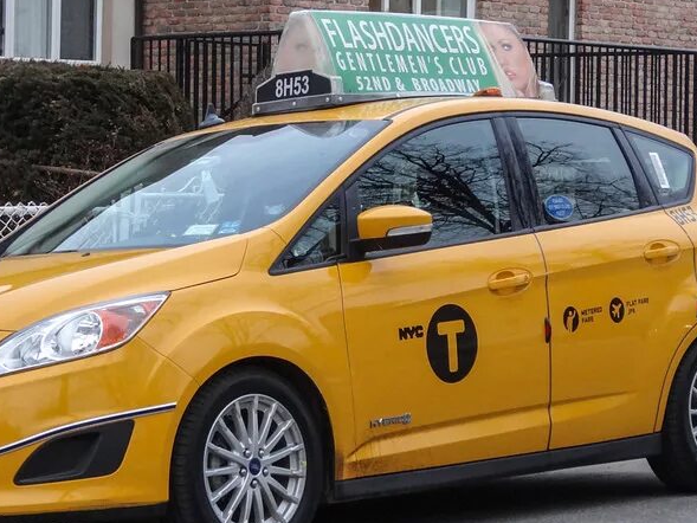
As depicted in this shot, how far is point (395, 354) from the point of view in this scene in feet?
25.4

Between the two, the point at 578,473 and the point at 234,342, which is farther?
the point at 578,473

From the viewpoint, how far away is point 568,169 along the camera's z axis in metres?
8.77

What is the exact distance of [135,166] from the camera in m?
8.73

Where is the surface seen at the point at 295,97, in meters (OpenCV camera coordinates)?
(-0.24, -0.75, 8.87)

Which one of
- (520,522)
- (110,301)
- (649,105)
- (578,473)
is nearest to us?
(110,301)

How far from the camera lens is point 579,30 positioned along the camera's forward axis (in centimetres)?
2233

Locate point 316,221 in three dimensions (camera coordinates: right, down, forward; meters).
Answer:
(-0.13, -0.16, 7.69)

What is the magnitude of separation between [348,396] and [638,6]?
1608 cm

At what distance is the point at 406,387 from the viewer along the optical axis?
7.79 meters

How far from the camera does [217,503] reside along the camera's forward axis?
7226 mm

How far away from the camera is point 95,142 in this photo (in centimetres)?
1518

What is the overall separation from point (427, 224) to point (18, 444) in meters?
1.88

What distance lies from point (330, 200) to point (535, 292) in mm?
1069

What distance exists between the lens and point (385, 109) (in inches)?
332

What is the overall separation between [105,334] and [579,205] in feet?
8.49

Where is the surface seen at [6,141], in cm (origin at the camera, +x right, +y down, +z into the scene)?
(-270, -95, 1533)

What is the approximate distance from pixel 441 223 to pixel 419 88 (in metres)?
1.50

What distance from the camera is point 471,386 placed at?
8023mm

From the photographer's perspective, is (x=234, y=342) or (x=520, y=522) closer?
(x=234, y=342)

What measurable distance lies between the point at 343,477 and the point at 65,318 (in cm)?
132

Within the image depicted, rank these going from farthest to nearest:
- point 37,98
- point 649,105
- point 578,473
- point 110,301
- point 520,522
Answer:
1. point 649,105
2. point 37,98
3. point 578,473
4. point 520,522
5. point 110,301

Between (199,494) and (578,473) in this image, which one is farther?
(578,473)
